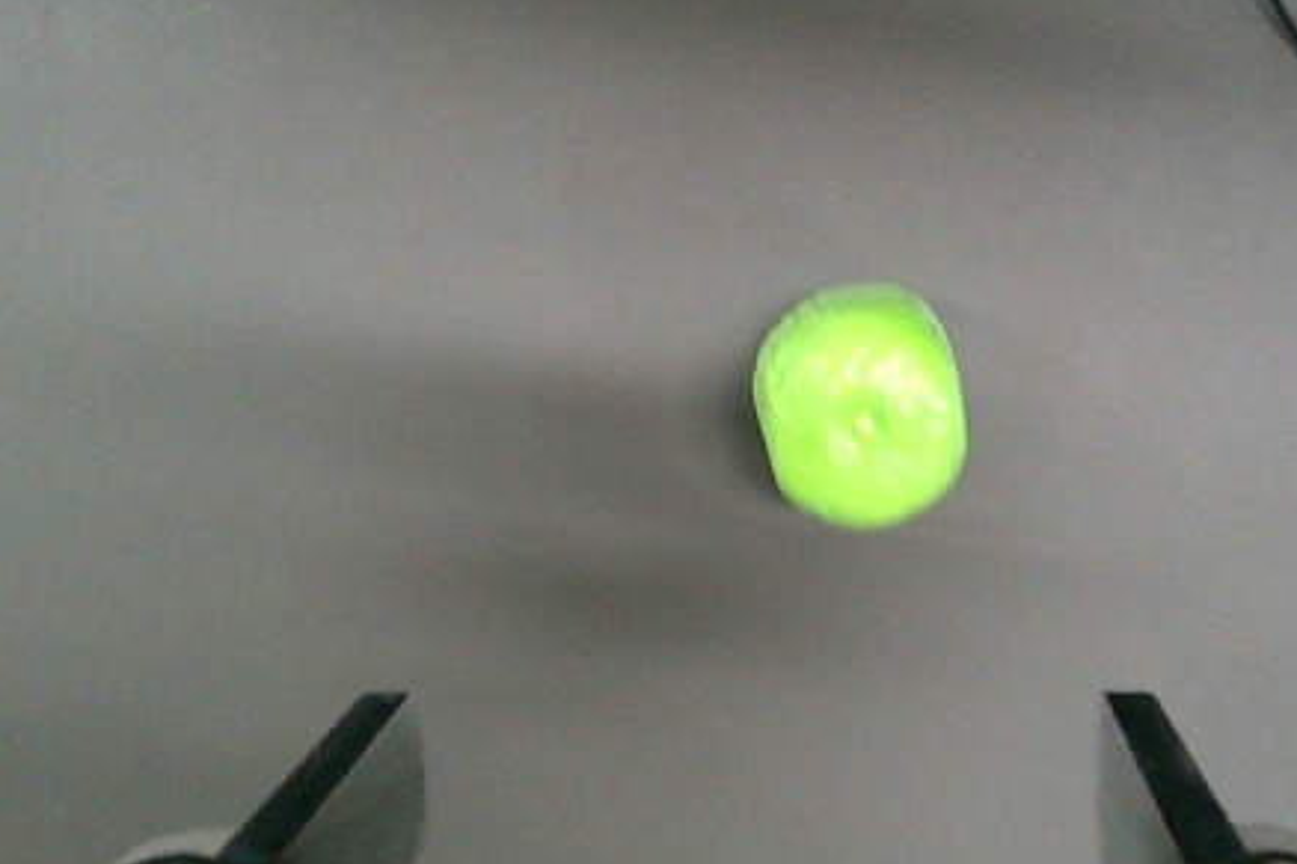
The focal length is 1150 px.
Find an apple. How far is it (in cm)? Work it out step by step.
Position in the image: (865, 399)
Opposite edges: (760, 433), (964, 382)
Size in the image = √((964 − 760)² + (433 − 382)²) = 210 px
Actual size ≈ 6.2 cm
Distance = focal length × actual size ÷ size in the image = 1150 × 6.2 ÷ 210 = 34.0 cm
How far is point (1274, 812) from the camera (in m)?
0.409
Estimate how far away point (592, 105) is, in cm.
38.6
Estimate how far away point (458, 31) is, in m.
0.384
